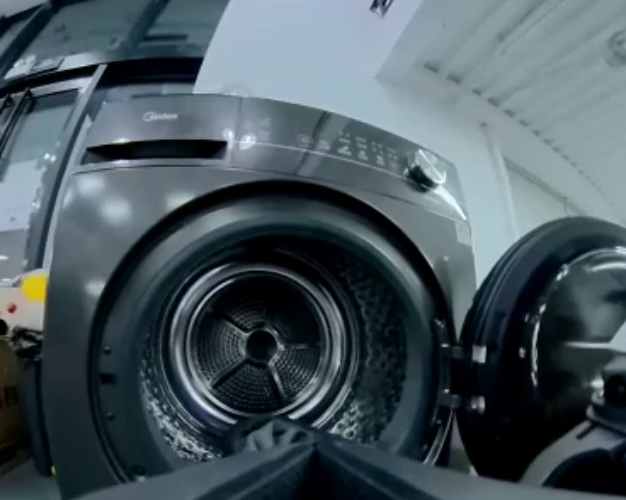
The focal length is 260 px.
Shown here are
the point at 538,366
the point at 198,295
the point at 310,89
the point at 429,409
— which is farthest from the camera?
the point at 310,89

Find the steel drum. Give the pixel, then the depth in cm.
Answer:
[264, 340], 70.3 cm

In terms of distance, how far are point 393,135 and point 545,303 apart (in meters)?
0.332

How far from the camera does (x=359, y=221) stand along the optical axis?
34.2 centimetres

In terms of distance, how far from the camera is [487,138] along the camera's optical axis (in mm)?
2060

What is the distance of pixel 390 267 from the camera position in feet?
1.129

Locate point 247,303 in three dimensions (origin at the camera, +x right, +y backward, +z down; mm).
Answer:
(-193, -726, 152)

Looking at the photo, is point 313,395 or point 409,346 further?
point 313,395

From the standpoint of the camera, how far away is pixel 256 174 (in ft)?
0.995

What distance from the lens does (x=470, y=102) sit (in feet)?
6.574

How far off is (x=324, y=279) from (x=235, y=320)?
0.290 m

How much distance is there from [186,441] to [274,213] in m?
0.601

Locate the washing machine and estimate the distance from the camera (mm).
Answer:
(104, 279), 226 mm

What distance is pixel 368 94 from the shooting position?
172.9 centimetres

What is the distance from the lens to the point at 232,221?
0.296m

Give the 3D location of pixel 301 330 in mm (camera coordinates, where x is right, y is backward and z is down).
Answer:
(-34, -746, 242)

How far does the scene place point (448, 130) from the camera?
74.07 inches

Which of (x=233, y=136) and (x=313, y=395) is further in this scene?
(x=313, y=395)

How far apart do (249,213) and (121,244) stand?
146 mm
